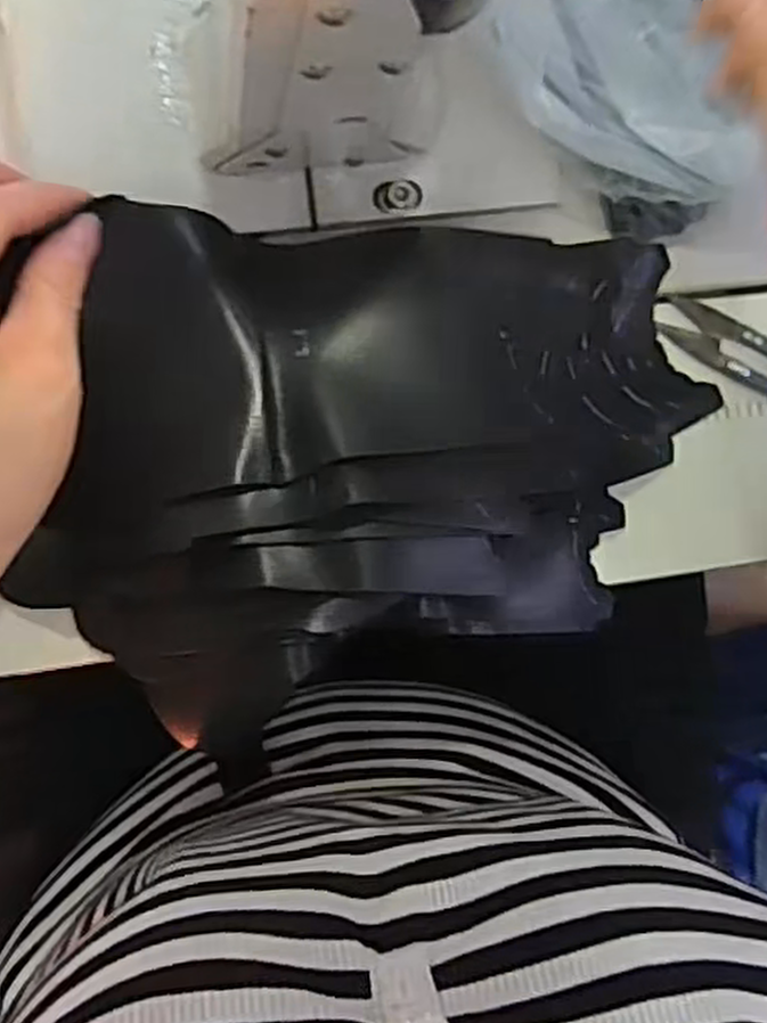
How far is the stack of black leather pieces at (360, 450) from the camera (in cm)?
32.9
